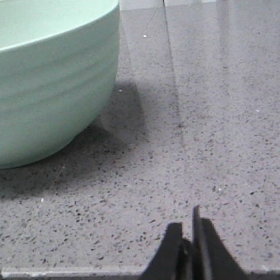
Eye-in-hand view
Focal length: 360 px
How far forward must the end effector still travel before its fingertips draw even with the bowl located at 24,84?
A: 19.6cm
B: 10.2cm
B

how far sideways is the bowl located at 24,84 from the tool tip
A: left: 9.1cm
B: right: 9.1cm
A

